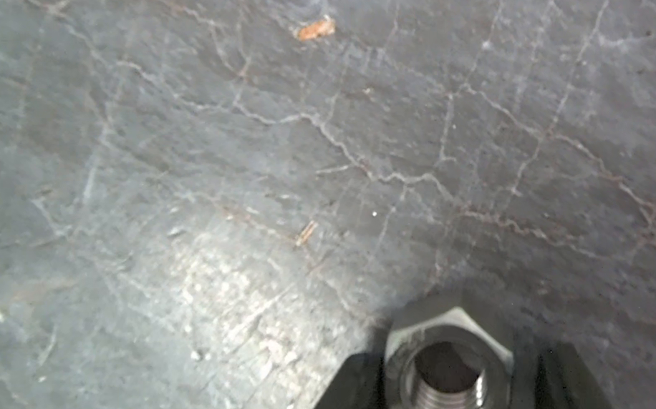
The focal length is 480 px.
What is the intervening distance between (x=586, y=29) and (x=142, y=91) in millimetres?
93

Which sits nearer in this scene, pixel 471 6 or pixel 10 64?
pixel 471 6

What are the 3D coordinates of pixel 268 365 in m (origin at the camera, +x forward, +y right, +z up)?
(0.115, -0.010, -0.030)

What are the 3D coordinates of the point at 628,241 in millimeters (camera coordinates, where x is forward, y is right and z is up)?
(87, 60, -8)

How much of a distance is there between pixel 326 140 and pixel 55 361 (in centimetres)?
7.4

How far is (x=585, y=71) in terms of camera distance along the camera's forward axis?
0.275 feet

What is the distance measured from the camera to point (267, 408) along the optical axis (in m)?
0.116

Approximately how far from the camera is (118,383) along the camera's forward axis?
12.6 centimetres

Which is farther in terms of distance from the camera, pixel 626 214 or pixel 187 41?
pixel 187 41

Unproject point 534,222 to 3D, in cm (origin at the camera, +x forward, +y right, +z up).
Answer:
(9.2, 4.1, -0.4)

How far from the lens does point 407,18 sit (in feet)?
0.305

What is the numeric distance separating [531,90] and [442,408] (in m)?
0.062

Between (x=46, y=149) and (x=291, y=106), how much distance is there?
0.176 ft

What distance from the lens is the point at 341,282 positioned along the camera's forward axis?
107 mm

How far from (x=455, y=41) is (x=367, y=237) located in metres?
0.042

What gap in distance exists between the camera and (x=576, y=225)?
9.0 centimetres

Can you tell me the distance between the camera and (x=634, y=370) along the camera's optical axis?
91 millimetres

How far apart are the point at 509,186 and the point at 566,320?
28 mm

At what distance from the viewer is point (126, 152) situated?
0.116 meters

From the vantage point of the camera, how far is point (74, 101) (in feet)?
0.387

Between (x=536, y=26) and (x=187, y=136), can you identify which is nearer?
(x=536, y=26)
